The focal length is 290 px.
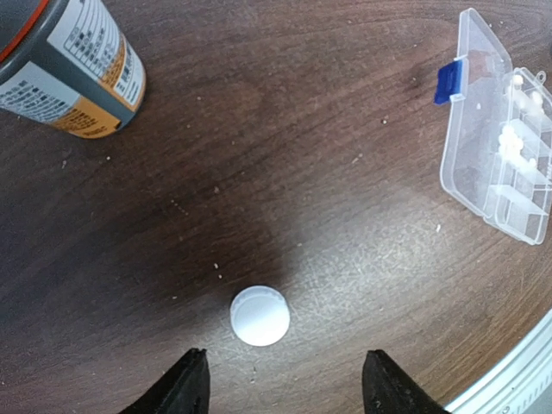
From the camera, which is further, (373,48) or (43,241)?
(373,48)

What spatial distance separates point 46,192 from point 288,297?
0.148m

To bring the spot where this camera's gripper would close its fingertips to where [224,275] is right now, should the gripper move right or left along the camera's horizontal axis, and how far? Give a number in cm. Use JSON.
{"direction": "left", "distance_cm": 3.1}

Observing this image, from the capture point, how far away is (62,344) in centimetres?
13.0

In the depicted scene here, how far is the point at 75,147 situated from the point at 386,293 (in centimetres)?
19.4

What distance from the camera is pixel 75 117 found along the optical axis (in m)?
0.089

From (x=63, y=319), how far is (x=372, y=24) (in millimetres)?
257

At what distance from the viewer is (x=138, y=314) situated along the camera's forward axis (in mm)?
138

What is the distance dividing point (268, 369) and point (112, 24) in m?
0.184

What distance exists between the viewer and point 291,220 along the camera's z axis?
148 mm

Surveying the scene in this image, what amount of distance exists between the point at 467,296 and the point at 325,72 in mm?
174

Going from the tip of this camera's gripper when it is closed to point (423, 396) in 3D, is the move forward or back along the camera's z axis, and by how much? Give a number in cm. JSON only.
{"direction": "back", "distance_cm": 3.2}

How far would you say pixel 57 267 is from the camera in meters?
0.128

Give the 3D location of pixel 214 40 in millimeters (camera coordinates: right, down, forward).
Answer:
(-37, -94, 134)

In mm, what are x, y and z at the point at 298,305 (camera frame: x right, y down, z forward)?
(8, 49, 152)

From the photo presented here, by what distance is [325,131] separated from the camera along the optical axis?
0.147 metres

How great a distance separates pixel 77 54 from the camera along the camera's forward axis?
6.4 cm

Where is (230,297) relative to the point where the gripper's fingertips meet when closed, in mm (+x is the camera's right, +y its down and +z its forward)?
(-29, -11, 52)

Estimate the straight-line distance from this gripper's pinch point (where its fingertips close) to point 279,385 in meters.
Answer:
0.078

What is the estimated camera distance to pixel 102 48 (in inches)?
2.95

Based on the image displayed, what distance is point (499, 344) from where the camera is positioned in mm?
186

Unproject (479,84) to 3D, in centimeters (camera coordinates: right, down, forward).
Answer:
(14.2, -9.4, 16.3)

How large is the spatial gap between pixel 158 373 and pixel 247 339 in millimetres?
63
